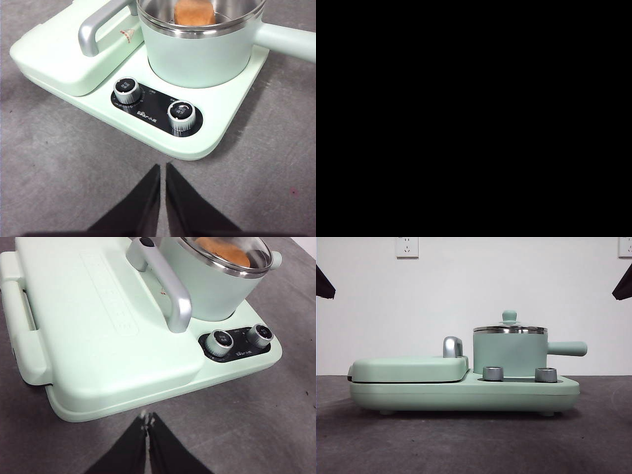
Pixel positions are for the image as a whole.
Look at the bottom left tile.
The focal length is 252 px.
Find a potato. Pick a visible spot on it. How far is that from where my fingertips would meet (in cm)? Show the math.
Where the fingertips would meet: pixel (149, 421), depth ≈ 12.3 cm
Potato: pixel (223, 250), depth ≈ 35.4 cm
Ahead = object depth − fingertip depth = 35.4 − 12.3 = 23.1 cm
Right of the fingertips ≈ 10.4 cm
Down from the fingertips ≈ -18.3 cm
Total distance = √(ahead² + right² + down²) = √(23.1² + 10.4² + (-18.3)²) = 31.3 cm
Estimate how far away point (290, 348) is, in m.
0.505
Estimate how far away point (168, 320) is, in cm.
29.5
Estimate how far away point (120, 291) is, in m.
0.307
